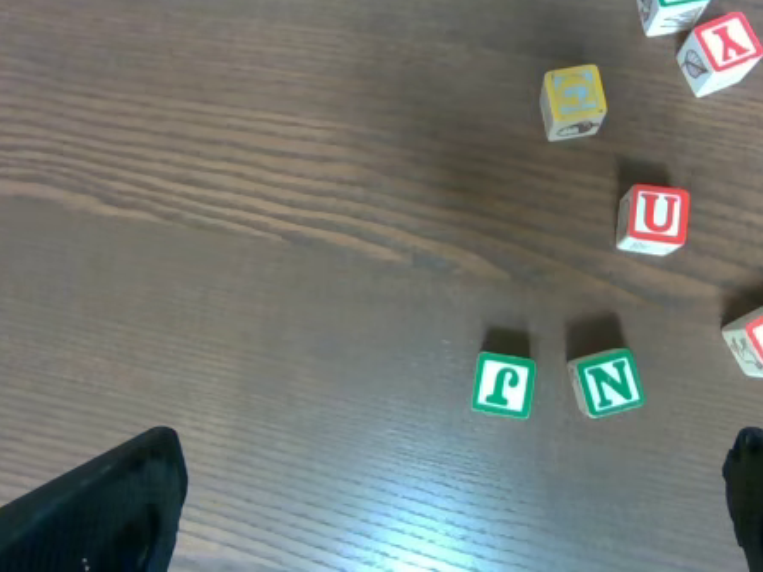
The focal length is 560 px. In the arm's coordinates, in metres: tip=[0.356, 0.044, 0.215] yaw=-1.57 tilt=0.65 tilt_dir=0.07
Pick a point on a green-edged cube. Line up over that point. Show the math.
Green-edged cube: pixel (504, 386)
Spot straight below the gripper: (466, 400)
Offset right in the image ≈ 0.020 m
Offset up in the image ≈ 0.008 m
Image right, in the arm's axes = (cos(yaw), sin(yaw)) = (cos(-1.57), sin(-1.57)) = (0.001, -1.000)
Image up, in the arm's axes = (-sin(yaw), cos(yaw)) = (1.000, 0.001)
Move = offset right × image right + offset up × image up = 0.020 × (0.001, -1.000) + 0.008 × (1.000, 0.001) = (0.008, -0.020) m
Goal = tip + move = (0.356, 0.044) + (0.008, -0.020) = (0.364, 0.024) m
Length of the move = √(0.008² + (-0.020)²) = 0.022 m
Lined up already (within 0.02 m)? 0.022 ≥ 0.02, so no
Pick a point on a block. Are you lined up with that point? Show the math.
Block: pixel (721, 53)
Spot straight below the gripper: (466, 400)
Offset right in the image ≈ 0.143 m
Offset up in the image ≈ 0.192 m
Image right, in the arm's axes = (cos(yaw), sin(yaw)) = (cos(-1.57), sin(-1.57)) = (0.001, -1.000)
Image up, in the arm's axes = (-sin(yaw), cos(yaw)) = (1.000, 0.001)
Move = offset right × image right + offset up × image up = 0.143 × (0.001, -1.000) + 0.192 × (1.000, 0.001) = (0.192, -0.143) m
Goal = tip + move = (0.356, 0.044) + (0.192, -0.143) = (0.548, -0.099) m
Length of the move = √(0.192² + (-0.143)²) = 0.239 m
Lined up (within 0.02 m)? 0.239 ≥ 0.02, so no
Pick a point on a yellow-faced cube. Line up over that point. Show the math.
Yellow-faced cube: pixel (572, 93)
Spot straight below the gripper: (466, 400)
Offset right in the image ≈ 0.060 m
Offset up in the image ≈ 0.170 m
Image right, in the arm's axes = (cos(yaw), sin(yaw)) = (cos(-1.57), sin(-1.57)) = (0.001, -1.000)
Image up, in the arm's axes = (-sin(yaw), cos(yaw)) = (1.000, 0.001)
Move = offset right × image right + offset up × image up = 0.060 × (0.001, -1.000) + 0.170 × (1.000, 0.001) = (0.170, -0.060) m
Goal = tip + move = (0.356, 0.044) + (0.170, -0.060) = (0.526, -0.016) m
Length of the move = √(0.170² + (-0.060)²) = 0.180 m
Lined up already (within 0.02 m)? 0.180 ≥ 0.02, so no
